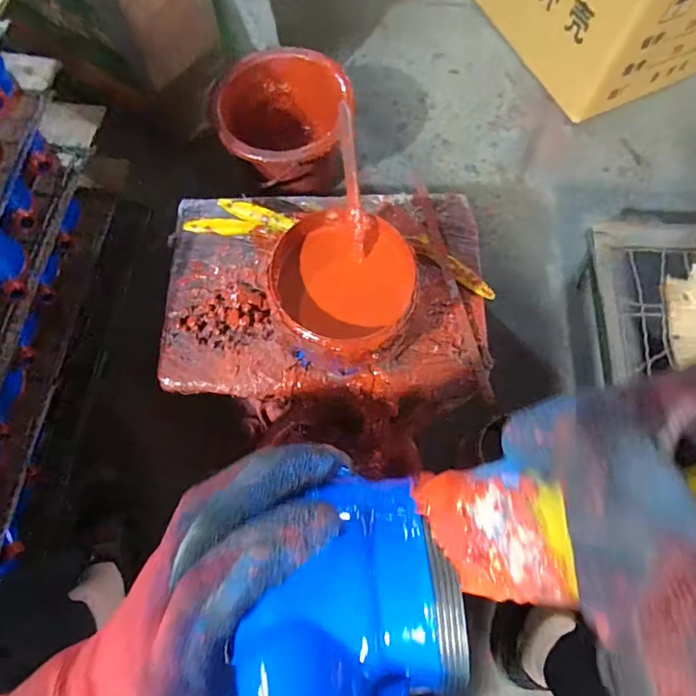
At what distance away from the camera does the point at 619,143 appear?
2.879 ft

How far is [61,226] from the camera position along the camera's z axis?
656 millimetres

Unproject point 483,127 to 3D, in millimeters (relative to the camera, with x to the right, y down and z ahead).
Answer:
(250, -405, 896)

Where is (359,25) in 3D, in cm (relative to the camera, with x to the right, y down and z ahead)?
(2.5, -71.9, 108.5)

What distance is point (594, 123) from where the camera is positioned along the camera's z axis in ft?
2.90

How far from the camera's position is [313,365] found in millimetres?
558

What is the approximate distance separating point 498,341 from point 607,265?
18.4 centimetres

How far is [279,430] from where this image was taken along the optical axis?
2.124ft

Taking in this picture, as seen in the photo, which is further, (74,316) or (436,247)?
(74,316)

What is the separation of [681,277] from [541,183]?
11.41 inches

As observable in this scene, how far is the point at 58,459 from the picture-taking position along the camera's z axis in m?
0.73

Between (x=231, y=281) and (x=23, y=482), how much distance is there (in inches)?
14.09

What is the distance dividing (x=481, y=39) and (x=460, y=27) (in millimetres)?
56

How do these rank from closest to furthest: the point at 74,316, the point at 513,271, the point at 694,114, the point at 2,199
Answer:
1. the point at 2,199
2. the point at 74,316
3. the point at 513,271
4. the point at 694,114

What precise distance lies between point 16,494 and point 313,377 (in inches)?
15.73

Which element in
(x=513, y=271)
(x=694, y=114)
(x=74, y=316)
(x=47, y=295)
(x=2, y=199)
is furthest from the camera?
(x=694, y=114)

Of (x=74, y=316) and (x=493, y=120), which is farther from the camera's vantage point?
(x=493, y=120)

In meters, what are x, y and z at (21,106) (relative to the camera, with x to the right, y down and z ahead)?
(-0.388, -0.287, 0.580)

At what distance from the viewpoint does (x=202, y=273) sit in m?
0.60

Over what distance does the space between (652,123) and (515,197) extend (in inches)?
11.97

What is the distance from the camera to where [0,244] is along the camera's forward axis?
1.752 ft

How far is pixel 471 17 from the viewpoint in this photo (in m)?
1.00

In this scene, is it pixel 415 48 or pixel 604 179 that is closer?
pixel 604 179
